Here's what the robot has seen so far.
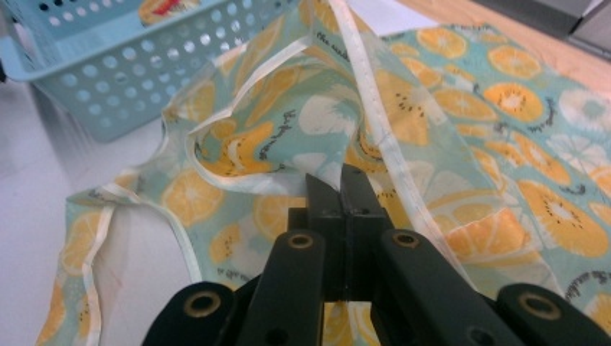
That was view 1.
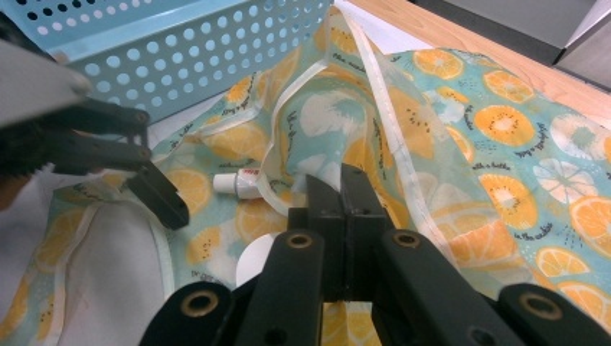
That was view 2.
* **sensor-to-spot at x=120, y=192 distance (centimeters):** 23.8
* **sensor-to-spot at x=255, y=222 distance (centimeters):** 22.1
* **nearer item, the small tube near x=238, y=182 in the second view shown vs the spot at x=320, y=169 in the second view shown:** spot at x=320, y=169 in the second view shown
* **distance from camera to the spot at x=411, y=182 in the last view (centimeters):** 12.7
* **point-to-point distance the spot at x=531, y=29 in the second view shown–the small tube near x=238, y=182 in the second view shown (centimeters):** 173.0
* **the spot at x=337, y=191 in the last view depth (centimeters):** 9.6
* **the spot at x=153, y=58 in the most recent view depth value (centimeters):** 23.9
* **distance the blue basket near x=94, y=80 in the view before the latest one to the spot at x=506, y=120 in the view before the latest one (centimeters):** 33.1
